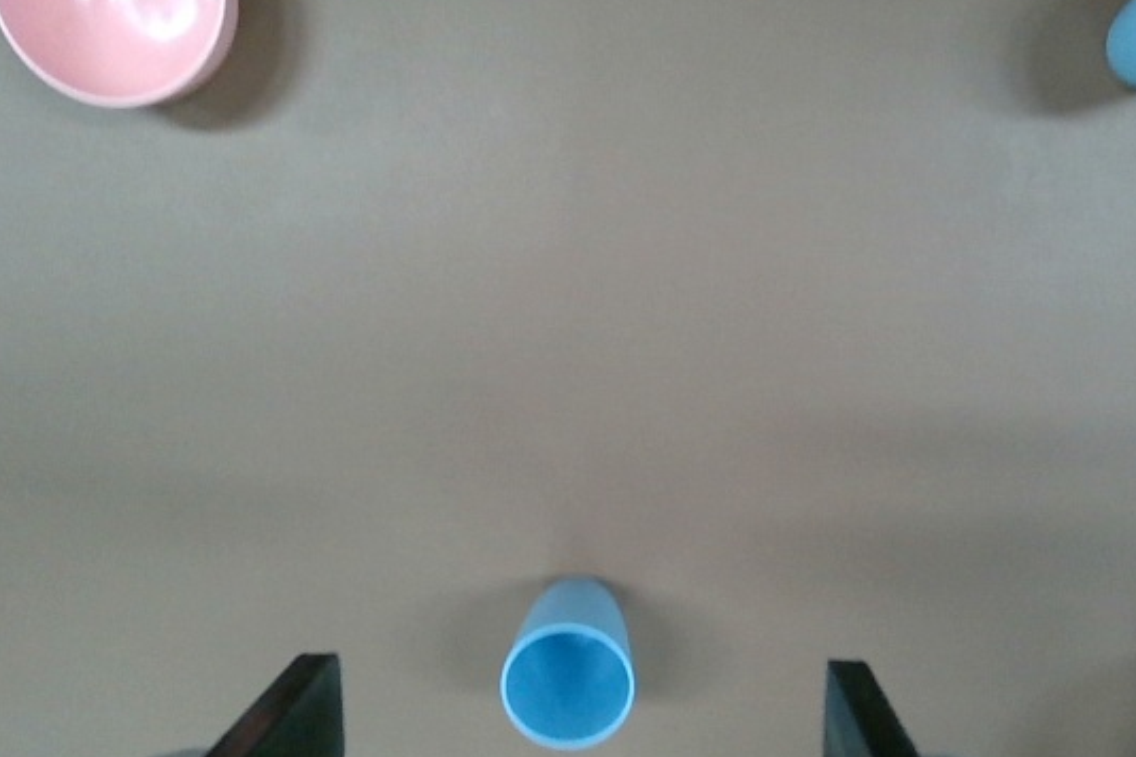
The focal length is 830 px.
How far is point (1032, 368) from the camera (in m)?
0.558
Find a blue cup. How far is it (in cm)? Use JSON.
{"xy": [566, 685], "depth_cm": 54.9}
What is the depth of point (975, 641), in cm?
59.2
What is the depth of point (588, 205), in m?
0.540
